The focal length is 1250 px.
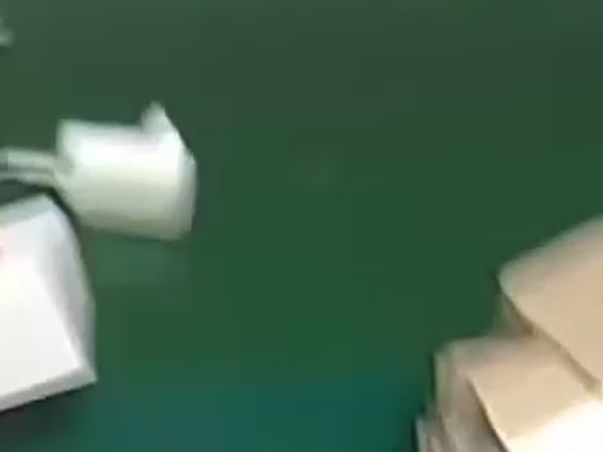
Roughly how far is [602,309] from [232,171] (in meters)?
0.310

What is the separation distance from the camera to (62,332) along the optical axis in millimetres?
397

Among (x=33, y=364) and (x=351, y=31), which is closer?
(x=33, y=364)

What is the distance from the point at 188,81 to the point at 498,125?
0.607ft

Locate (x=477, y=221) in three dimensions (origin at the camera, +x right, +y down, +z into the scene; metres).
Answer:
(0.087, -0.003, 0.645)

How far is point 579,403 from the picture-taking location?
1.387 feet

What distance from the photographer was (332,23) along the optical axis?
0.709 meters

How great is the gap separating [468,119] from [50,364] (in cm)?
33.1

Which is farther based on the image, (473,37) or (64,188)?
(473,37)

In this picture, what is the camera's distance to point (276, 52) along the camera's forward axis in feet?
2.358

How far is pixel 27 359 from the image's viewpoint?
39.4 cm

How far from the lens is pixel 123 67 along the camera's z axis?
0.738 m

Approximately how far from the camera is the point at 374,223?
0.671 meters

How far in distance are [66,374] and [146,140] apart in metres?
0.222

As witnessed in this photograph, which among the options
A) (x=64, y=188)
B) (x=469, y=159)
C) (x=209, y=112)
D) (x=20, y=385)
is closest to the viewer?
(x=20, y=385)

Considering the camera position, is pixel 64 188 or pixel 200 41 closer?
pixel 64 188

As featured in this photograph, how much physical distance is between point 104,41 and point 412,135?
0.198 meters

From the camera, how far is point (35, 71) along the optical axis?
742mm

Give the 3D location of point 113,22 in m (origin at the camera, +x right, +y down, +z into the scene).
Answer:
(-0.113, -0.123, 0.741)

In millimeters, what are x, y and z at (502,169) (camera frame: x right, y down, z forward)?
(100, -29, 647)

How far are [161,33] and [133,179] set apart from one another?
17.2cm

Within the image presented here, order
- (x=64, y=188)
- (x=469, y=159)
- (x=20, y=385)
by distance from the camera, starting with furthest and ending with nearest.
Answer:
(x=469, y=159)
(x=64, y=188)
(x=20, y=385)

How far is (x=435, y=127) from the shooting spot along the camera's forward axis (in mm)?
673
